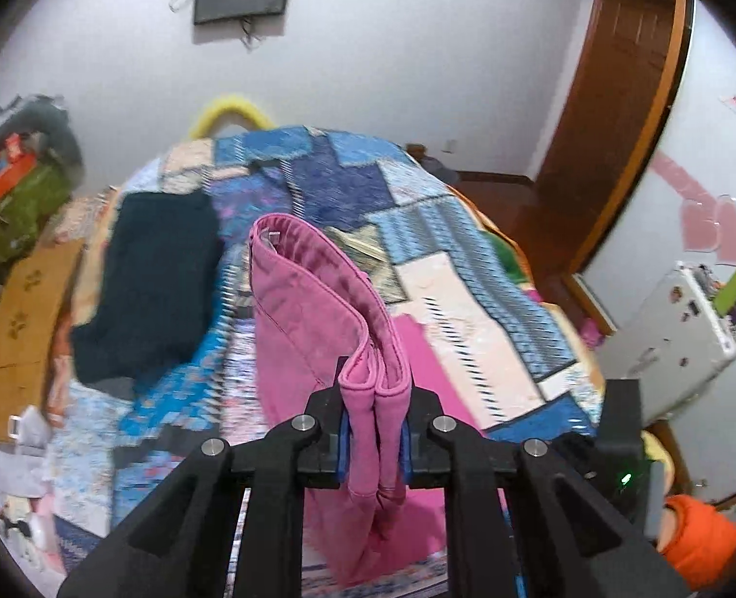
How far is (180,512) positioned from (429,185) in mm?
634

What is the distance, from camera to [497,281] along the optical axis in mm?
448

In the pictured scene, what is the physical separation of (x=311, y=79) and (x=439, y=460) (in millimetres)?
1522

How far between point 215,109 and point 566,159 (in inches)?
87.64

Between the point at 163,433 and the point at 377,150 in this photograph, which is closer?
the point at 163,433

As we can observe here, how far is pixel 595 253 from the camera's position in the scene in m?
1.09

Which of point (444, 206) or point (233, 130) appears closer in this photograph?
point (444, 206)

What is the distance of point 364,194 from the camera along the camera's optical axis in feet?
1.93

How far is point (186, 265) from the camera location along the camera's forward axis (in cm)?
33.3

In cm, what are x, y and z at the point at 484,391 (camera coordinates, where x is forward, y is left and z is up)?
(30.2, -12.9, -10.3)

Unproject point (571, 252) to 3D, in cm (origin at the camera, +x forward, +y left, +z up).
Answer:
(152.6, -126.5, 28.3)

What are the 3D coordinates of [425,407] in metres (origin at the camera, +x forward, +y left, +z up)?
(0.088, -0.018, -0.034)

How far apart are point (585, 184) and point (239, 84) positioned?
2.17m

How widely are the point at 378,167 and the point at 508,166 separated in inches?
71.81

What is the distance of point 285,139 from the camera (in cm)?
66.9

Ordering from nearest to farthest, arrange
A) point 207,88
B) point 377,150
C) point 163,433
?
point 163,433
point 377,150
point 207,88

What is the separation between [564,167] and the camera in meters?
1.66

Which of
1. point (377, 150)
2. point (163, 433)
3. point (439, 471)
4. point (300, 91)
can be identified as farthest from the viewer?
point (300, 91)

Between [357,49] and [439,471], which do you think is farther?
[357,49]

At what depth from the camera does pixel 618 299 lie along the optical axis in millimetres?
1010

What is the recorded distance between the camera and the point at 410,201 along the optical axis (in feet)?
1.85

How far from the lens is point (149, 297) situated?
30.8 cm

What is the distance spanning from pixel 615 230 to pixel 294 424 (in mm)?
1455
